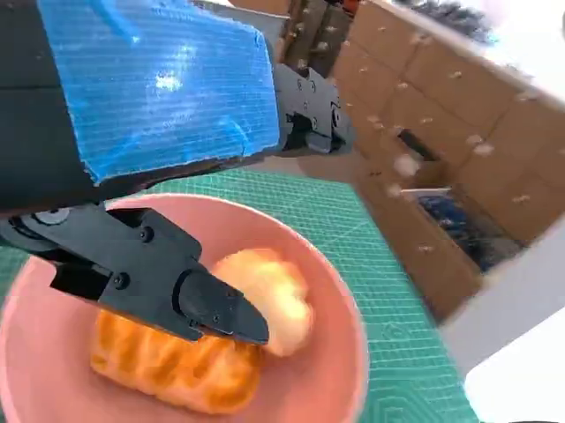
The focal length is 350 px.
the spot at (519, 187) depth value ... 149 centimeters
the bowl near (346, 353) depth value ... 23 centimeters
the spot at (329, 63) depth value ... 255 centimeters
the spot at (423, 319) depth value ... 39 centimeters
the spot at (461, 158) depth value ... 171 centimeters
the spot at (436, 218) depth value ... 157 centimeters
